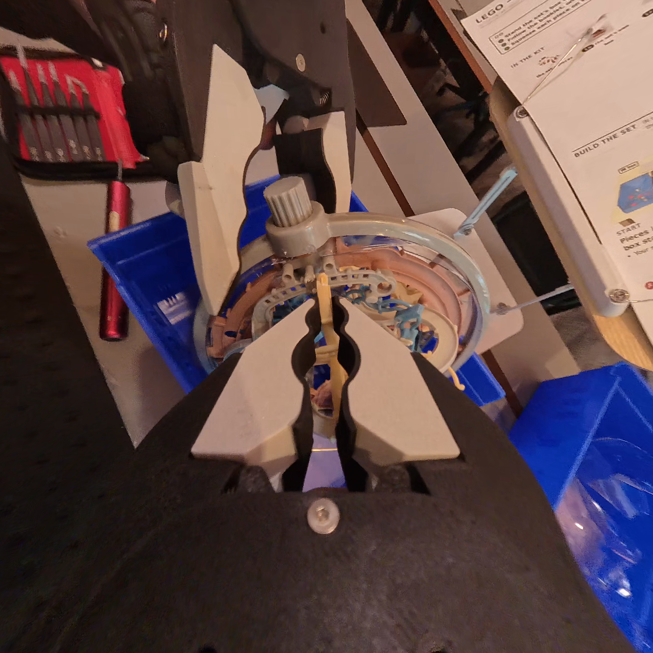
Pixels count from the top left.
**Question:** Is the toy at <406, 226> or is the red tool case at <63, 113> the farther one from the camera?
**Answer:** The red tool case

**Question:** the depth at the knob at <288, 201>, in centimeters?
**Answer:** 12.1cm

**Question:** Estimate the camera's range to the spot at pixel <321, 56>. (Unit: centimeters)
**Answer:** 13.2cm

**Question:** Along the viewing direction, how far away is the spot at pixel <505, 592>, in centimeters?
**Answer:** 4.1cm

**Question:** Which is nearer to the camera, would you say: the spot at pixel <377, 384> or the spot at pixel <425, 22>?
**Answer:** The spot at pixel <377, 384>

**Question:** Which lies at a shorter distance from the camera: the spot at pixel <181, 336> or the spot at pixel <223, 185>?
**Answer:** The spot at pixel <223, 185>

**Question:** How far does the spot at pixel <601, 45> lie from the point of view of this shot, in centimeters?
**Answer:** 24.3cm

